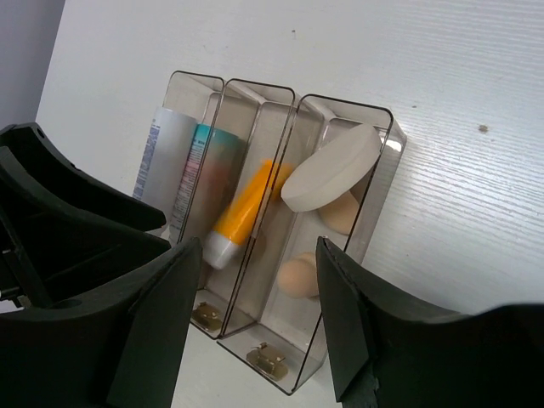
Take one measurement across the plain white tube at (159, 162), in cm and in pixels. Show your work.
Physical size ≈ 4.1 cm
Edges: (142, 158), (182, 169)
Size in the image = √((182 - 142)² + (169 - 158)²) = 41 px
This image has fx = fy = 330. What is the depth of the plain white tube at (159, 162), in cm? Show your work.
Depth = focal length · physical size / size in the image = 330 · 4.1 / 41 = 33.0 cm
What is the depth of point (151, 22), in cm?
46.3
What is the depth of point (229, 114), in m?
0.324
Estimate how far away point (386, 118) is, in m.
0.236
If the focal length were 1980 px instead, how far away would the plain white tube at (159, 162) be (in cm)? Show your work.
Depth = focal length · physical size / size in the image = 1980 · 4.1 / 41 = 198.0 cm
